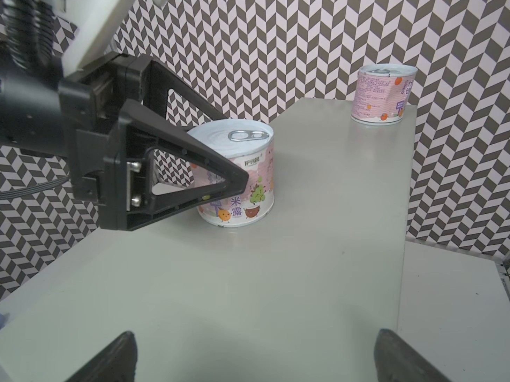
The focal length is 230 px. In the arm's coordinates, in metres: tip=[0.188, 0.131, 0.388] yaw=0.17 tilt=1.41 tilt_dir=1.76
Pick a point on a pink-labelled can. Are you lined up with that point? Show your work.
Pink-labelled can: pixel (383, 81)
Where the gripper would land if it went straight down: (256, 378)
Error right in the picture ≈ 0.173 m
Error up in the picture ≈ 0.281 m
Picture right, in the arm's axes = (cos(yaw), sin(yaw)) = (cos(0.17), sin(0.17)) = (0.986, 0.169)
Picture up, in the arm's axes = (-sin(yaw), cos(yaw)) = (-0.169, 0.986)
Move = error right * picture right + error up * picture up = 0.173 * (0.986, 0.169) + 0.281 * (-0.169, 0.986) = (0.123, 0.306) m
Goal = tip + move = (0.188, 0.131) + (0.123, 0.306) = (0.311, 0.437) m
Length of the move = sqrt(0.123^2 + 0.306^2) = 0.330 m
Lined up (within 0.02 m)? 0.330 >= 0.02, so no
